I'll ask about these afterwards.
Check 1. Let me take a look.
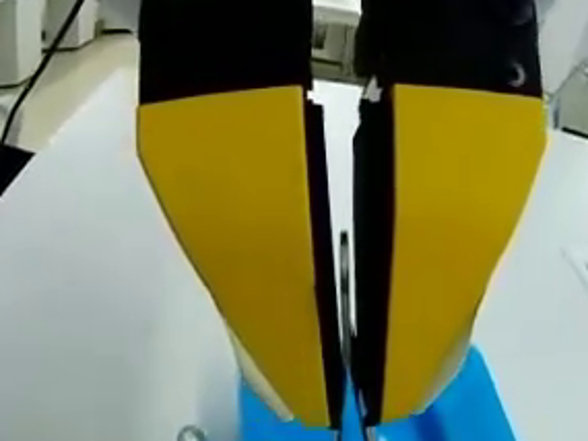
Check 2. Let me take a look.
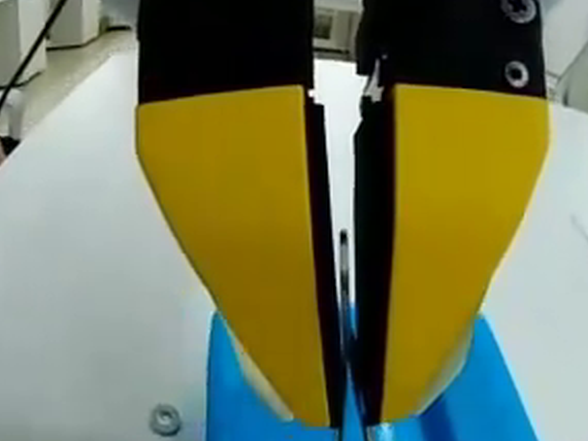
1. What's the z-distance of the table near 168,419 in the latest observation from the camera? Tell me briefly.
183mm or so.
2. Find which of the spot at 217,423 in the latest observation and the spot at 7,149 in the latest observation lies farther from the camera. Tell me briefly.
The spot at 7,149 in the latest observation lies farther out.
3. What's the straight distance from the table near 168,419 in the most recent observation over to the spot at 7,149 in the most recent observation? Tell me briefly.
I'd say 870mm.
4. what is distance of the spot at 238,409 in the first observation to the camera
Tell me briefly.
It's 220mm away.
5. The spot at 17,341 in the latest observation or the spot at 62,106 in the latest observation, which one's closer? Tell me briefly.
The spot at 17,341 in the latest observation is in front.
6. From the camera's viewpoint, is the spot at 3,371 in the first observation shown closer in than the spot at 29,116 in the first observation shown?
Yes
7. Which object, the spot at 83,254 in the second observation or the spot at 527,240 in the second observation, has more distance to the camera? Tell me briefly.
I think the spot at 527,240 in the second observation.
